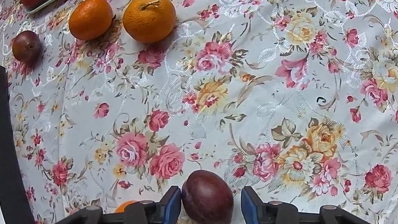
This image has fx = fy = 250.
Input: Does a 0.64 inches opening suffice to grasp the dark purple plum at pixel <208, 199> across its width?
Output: no
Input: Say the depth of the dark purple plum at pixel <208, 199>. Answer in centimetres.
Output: approx. 12.9 centimetres
